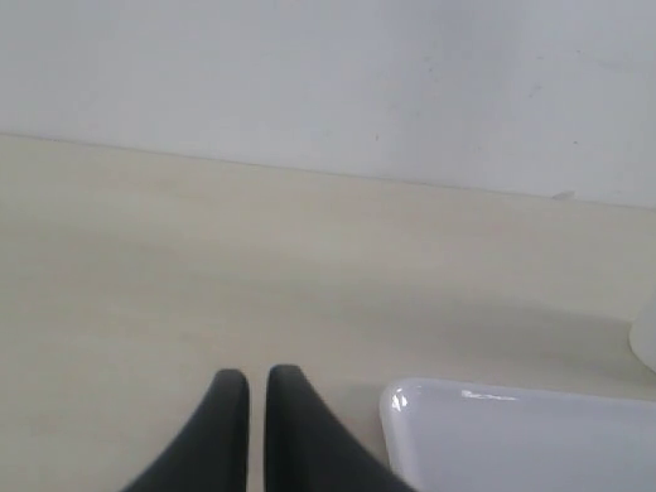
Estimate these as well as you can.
After a 4.2 inches push forward along its pointing axis, is the end effector still shy of the white tray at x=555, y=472? Yep.
Tell me the sideways offset of the white tray relative to the end effector. About 7 inches right, I think.
Quick one: in the hand's frame, is the white tray up or down from the tool line, and how far? Moving 6 inches down aligns it.
